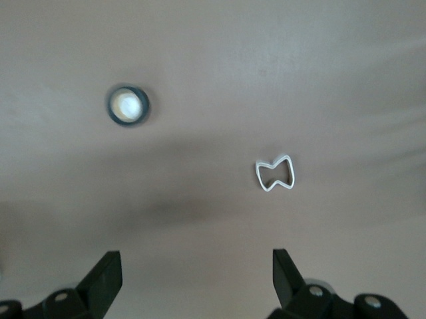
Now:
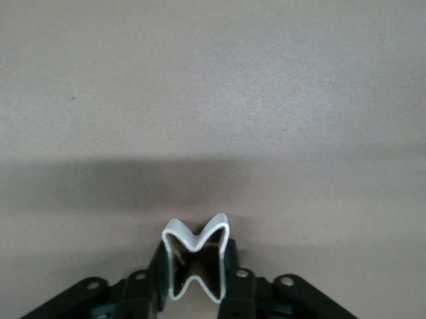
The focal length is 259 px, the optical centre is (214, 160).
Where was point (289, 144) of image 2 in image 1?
[300, 118]
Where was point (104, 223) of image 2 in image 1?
[226, 162]
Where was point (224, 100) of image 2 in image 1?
[271, 103]
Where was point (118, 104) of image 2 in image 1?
[226, 112]
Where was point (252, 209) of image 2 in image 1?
[287, 148]
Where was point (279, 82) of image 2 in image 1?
[293, 92]
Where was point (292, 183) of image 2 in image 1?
[303, 134]
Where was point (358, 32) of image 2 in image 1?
[326, 65]
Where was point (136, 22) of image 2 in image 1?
[230, 76]
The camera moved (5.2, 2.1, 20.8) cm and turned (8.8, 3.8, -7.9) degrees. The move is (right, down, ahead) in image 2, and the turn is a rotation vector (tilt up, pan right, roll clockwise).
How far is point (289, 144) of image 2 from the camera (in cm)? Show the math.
Match in image 1: (300, 118)
Lens distortion: small
Corrected for the turn = (300, 118) rotated by (-8.8, -3.8, 7.9) degrees = (283, 169)
Disparity in y = 169 - 144 = 25 px
Pixels from centre = 169 - 160 = 9 px
Depth = (focal length * move down - pixels from centre * move ahead) / disparity = (259 * 2.1 - 9 * 20.8) / 25 = (543.9 - 187.2) / 25 = 356.7 / 25 = 14.3 cm
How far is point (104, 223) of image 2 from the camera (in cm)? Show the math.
Match in image 1: (226, 162)
Lens distortion: small
Corrected for the turn = (226, 162) rotated by (-8.8, -3.8, 7.9) degrees = (206, 202)
Disparity in x = 206 - 104 = 102 px
Pixels from centre = 206 - 214 = -8 px
Depth = (focal length * move right - pixels from centre * move ahead) / disparity = (259 * 5.2 - (-8) * 20.8) / 102 = (1346.8 - (-166.4)) / 102 = 1513.2 / 102 = 14.8 cm
